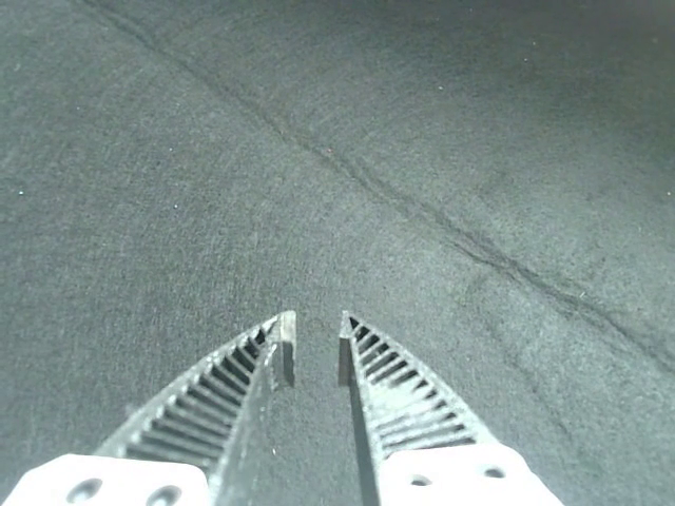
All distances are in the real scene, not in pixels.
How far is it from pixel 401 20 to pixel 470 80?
2.50 inches

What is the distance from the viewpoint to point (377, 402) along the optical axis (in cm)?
9.2

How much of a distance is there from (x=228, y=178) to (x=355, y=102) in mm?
83

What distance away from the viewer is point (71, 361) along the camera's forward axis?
0.178 meters

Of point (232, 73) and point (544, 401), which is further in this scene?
point (232, 73)

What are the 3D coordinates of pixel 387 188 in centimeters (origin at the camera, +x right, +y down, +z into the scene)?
(2.8, -2.7, 22.8)

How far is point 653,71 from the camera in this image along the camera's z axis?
0.930 ft

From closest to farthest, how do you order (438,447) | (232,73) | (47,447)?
1. (438,447)
2. (47,447)
3. (232,73)

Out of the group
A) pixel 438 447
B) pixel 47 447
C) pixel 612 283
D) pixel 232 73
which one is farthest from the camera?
pixel 232 73

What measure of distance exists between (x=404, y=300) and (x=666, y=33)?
267mm

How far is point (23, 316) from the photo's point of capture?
18.7 centimetres

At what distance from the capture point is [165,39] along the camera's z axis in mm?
278

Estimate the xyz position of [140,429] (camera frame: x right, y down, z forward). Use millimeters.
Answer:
(-32, 31, 81)

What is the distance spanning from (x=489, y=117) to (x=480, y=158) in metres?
0.030

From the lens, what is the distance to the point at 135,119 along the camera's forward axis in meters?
0.244

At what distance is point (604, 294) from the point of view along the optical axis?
0.203 metres

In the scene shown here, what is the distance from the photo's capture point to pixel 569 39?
11.60 inches

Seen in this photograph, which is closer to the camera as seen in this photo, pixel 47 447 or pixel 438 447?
pixel 438 447

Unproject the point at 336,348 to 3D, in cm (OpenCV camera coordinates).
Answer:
(0.3, 4.0, 18.5)

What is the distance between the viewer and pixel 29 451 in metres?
0.161

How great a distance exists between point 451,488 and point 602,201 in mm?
202

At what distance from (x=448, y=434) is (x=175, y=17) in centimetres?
29.0

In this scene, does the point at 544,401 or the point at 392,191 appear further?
the point at 392,191
